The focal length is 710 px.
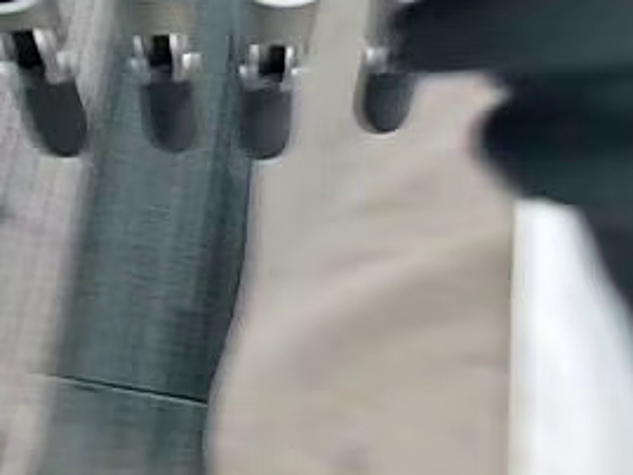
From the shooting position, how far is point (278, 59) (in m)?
0.161

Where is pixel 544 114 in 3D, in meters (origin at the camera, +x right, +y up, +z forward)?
(0.022, 0.012, 0.073)

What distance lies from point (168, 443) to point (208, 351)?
7.8 centimetres

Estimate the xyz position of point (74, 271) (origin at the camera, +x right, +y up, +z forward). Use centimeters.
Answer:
(-19.3, -2.7, 54.8)

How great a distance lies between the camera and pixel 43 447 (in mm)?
515

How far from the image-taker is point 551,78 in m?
0.069

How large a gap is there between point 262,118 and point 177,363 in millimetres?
427

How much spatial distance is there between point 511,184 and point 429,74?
0.016 meters

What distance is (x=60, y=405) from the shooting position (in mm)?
526

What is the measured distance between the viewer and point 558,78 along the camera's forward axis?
0.068 m

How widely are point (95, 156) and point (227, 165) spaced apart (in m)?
0.118

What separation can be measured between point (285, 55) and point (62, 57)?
0.164 feet

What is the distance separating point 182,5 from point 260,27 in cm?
1.8

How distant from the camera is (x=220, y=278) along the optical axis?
602 millimetres

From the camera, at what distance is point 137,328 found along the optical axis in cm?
56.3

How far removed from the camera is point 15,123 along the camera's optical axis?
54.8cm

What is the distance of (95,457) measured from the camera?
0.532m

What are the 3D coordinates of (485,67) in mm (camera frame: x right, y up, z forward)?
(15, 16, 68)
